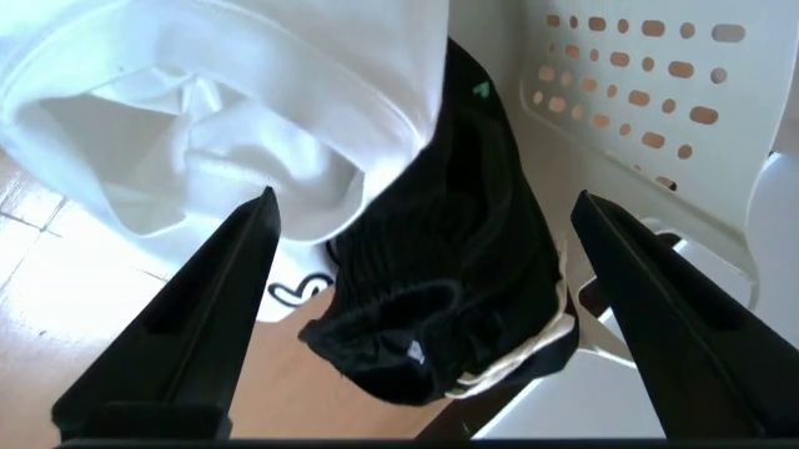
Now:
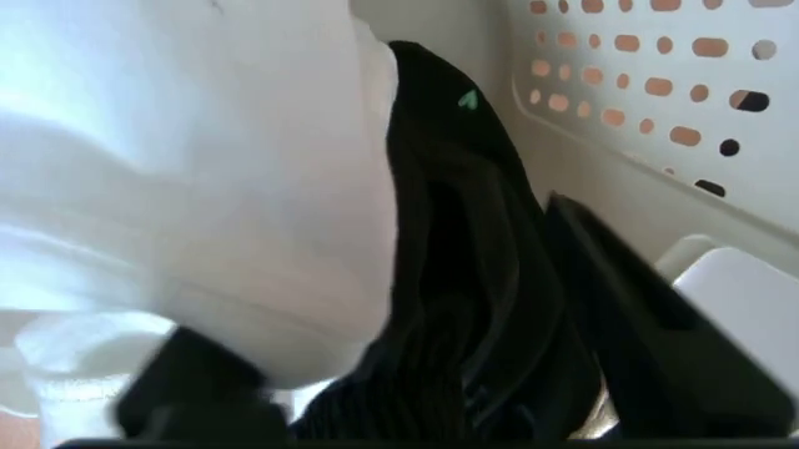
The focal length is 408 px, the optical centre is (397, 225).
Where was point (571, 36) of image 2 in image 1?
[575, 49]
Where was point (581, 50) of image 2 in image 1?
[582, 62]
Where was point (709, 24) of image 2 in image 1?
[683, 50]
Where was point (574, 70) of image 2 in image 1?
[574, 78]
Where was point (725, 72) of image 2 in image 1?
[690, 91]
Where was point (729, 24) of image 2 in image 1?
[697, 52]
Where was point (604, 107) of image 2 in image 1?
[594, 112]
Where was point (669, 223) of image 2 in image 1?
[630, 207]
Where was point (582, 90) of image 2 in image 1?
[578, 96]
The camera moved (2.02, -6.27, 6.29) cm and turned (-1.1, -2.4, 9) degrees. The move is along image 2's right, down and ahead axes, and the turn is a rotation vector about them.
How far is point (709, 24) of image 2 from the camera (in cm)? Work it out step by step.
Match in image 1: (683, 50)
Lens distortion: small
With the camera's turn undone = (683, 50) rotated by (1.1, 2.4, -9) degrees = (679, -11)
Disparity in y = -11 − 24 = -35 px
Pixels from centre = -11 − 225 = -236 px
Depth = (focal length × move down − pixels from centre × move ahead) / disparity = (408 × (-6.27) − (-236) × 6.29) / (-35) = (-2558.16 − (-1484.44)) / (-35) = -1073.72 / (-35) = 30.7 cm
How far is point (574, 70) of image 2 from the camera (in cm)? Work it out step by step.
Match in image 1: (574, 78)
Lens distortion: small
With the camera's turn undone = (574, 78) rotated by (1.1, 2.4, -9) degrees = (569, 38)
Disparity in y = 38 − 70 = -32 px
Pixels from centre = 38 − 225 = -187 px
Depth = (focal length × move down − pixels from centre × move ahead) / disparity = (408 × (-6.27) − (-187) × 6.29) / (-32) = (-2558.16 − (-1176.23)) / (-32) = -1381.93 / (-32) = 43.2 cm
